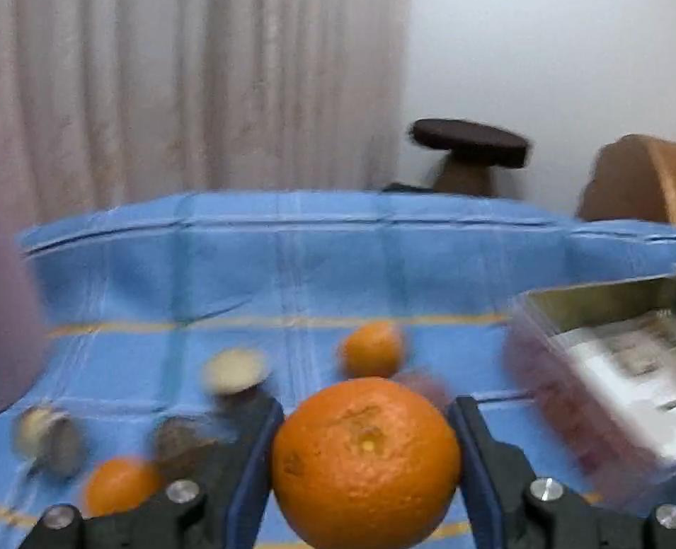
[request] Which one is closer to the lens, the spot at pixel <635, 393> or the spot at pixel <512, 136>, in this image?
[reply] The spot at pixel <635, 393>
[request] I'd like the distance from the camera to the blue tablecloth seen at <306, 268>. Report lengths in millimeters. No need to be exact.
[reply] Around 311 mm
[request] What distance separates the spot at pixel <183, 470> from the camera? Report lengths in millimeters. No need to be exact.
[reply] Around 159 mm
[request] The spot at pixel <494, 62> vs the spot at pixel <662, 141>, which is nearer the lens?
[reply] The spot at pixel <662, 141>
[request] is the spot at pixel <558, 211> behind the spot at pixel <171, 250> depth-wise
True or false?
[reply] True
[request] What is the Euclidean distance between the blue tablecloth seen at <306, 268> and the spot at pixel <558, 211>? Report lengths in millimeters. No need to be exact.
[reply] Around 2474 mm
[request] Could you tell me how far apart the spot at pixel <635, 393> and the spot at pixel <662, 141> really are? Report lengths in millimeters. No need to be exact.
[reply] Around 1439 mm
